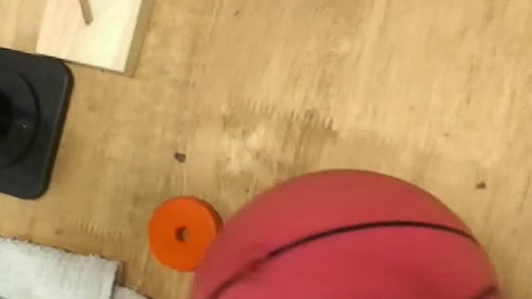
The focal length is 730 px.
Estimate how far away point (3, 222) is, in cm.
40.5
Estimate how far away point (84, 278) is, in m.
0.375
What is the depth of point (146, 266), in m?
0.380
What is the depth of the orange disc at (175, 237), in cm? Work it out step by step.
True span ≈ 3.8 cm
Edges: (161, 265), (198, 198)
Span in pixels = √((198 − 161)² + (265 − 198)²) = 77 px
Depth = focal length × true span ÷ span in pixels = 730 × 3.8 ÷ 77 = 36.0 cm
